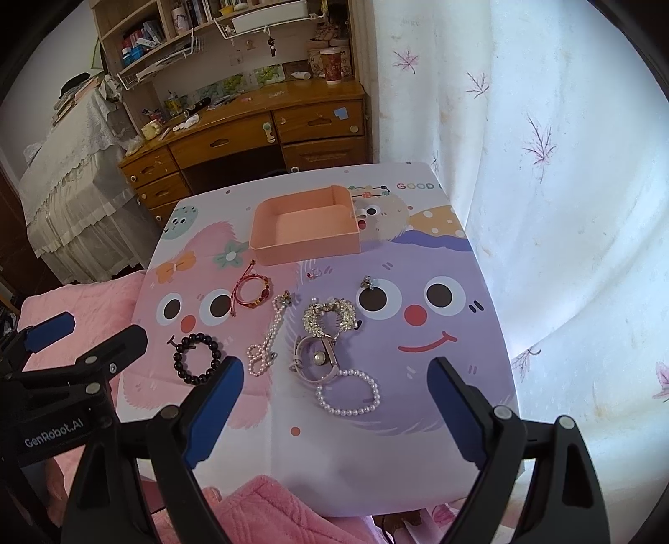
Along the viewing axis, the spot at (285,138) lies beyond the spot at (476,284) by 501mm.
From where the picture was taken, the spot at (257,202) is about 526mm away.
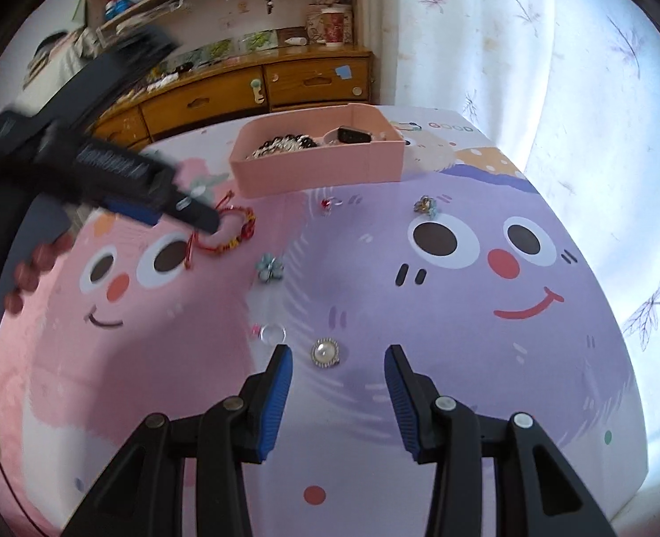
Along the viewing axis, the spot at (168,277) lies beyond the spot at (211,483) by 173mm.
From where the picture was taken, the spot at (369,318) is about 182mm away.
